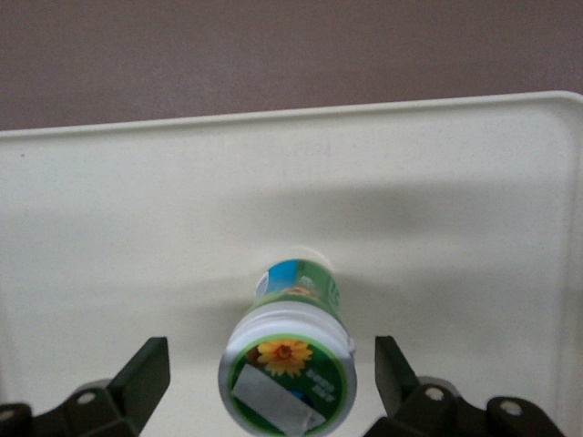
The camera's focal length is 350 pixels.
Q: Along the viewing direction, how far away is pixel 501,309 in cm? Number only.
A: 21.3
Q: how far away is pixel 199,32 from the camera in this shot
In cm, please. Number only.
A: 19.4
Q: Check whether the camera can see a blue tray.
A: No.
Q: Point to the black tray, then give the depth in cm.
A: Not in frame.
